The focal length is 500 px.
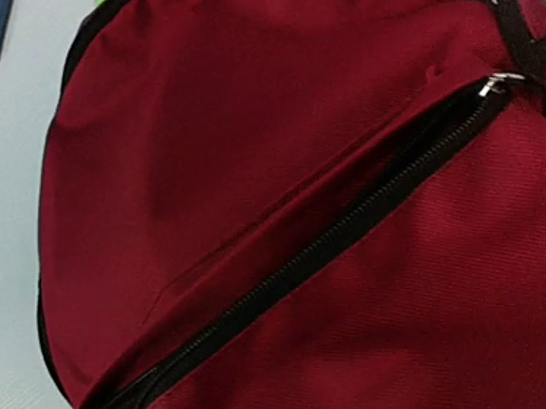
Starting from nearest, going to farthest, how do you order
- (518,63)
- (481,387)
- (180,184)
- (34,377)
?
(481,387), (518,63), (180,184), (34,377)

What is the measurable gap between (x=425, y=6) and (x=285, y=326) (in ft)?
0.488

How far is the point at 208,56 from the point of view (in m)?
0.236

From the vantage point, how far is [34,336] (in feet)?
1.150

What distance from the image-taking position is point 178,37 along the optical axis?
0.246 m

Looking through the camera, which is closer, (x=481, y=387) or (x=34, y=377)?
(x=481, y=387)

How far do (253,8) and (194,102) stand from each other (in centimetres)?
5.7

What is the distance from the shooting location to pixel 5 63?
1.432ft

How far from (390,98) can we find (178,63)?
0.108 m

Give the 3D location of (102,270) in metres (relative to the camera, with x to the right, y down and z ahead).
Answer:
(-0.077, 0.030, 0.218)

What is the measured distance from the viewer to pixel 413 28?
20.0 cm

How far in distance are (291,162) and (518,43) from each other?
107mm

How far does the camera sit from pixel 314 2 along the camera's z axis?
0.226 m

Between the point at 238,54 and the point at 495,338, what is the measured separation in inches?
6.49

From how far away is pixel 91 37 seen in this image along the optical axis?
10.29 inches

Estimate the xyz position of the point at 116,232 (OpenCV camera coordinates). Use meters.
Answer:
(-0.071, 0.013, 0.221)

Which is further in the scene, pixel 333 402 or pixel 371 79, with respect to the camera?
pixel 371 79

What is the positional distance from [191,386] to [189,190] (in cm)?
8.6

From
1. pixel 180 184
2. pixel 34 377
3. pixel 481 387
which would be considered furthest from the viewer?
pixel 34 377

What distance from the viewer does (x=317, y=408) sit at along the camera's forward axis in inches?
6.06

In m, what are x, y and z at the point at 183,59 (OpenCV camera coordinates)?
(-0.043, -0.073, 0.241)

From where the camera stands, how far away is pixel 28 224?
37.6cm

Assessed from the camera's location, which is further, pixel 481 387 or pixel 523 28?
pixel 523 28
